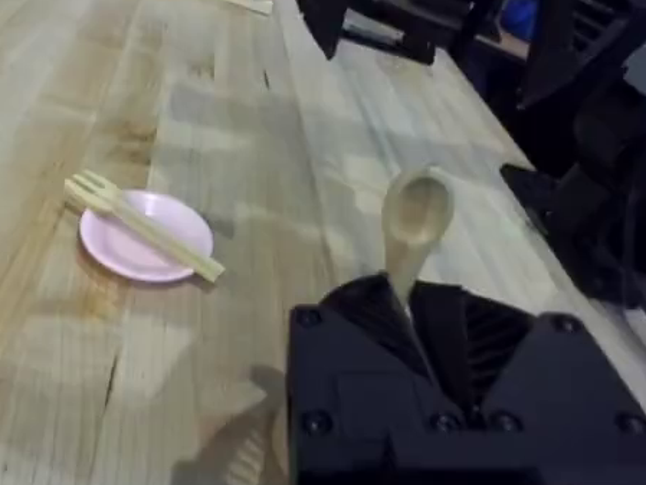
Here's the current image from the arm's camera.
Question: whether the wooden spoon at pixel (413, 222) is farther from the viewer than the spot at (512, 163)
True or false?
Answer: False

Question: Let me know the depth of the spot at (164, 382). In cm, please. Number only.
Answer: 25.5

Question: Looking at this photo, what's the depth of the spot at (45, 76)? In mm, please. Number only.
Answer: 415

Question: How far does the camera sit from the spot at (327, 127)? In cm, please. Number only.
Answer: 53.9

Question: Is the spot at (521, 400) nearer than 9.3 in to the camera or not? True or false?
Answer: True

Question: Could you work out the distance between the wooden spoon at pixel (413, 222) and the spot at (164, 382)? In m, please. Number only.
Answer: 0.146

